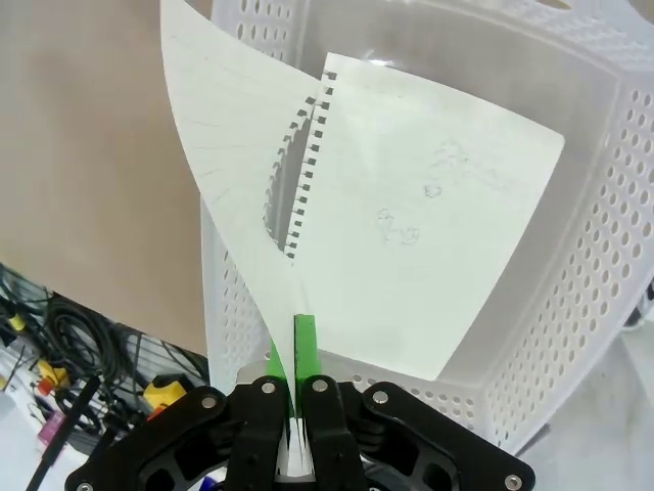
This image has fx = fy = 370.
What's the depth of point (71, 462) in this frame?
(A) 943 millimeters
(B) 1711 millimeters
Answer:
(A) 943 millimeters
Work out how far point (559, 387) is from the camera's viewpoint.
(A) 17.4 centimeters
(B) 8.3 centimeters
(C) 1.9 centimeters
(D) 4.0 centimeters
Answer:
(A) 17.4 centimeters
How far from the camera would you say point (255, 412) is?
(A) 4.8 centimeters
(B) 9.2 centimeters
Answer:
(B) 9.2 centimeters
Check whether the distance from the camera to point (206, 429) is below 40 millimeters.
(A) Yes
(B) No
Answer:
(B) No
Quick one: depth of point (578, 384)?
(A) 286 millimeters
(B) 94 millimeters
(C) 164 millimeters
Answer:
(C) 164 millimeters
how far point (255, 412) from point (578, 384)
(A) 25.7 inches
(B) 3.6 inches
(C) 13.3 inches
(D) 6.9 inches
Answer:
(D) 6.9 inches
